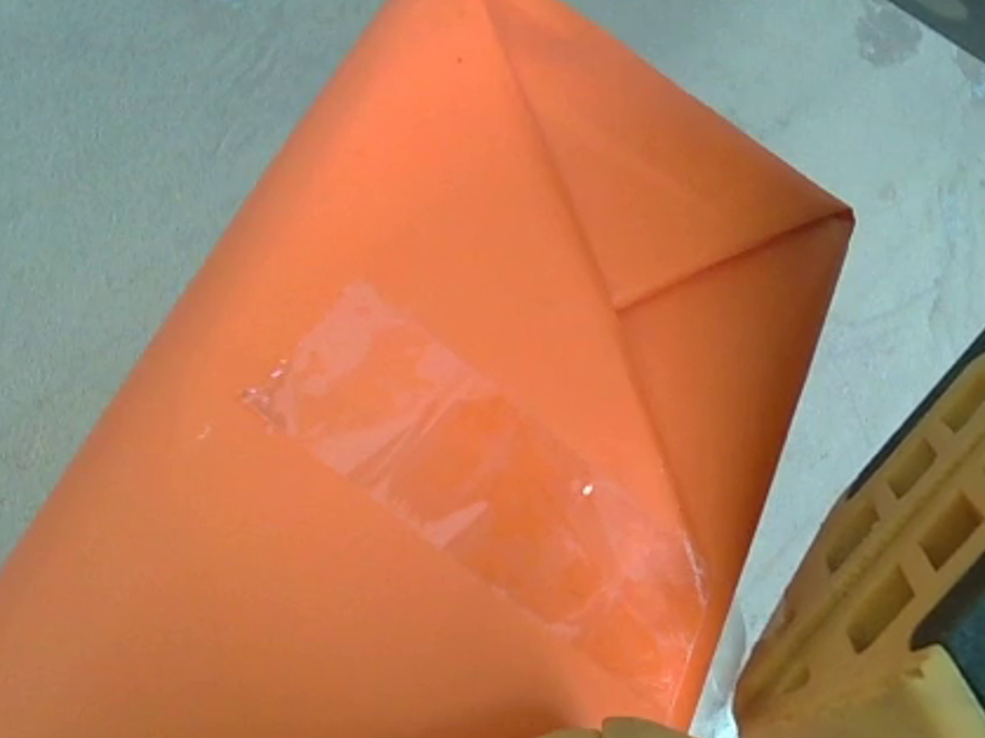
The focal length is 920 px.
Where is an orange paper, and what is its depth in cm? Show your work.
Pixel: (407, 511)
Endpoints: (96, 426), (548, 727)
Span in the image = √((548 - 96)² + (727 - 426)²) = 543 px
Real span ≈ 5.4 cm
Depth = focal length · real span / span in the image = 920 · 5.4 / 543 = 9.1 cm
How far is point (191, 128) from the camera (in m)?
0.245
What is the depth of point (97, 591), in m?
0.080
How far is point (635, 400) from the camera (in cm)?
10.2
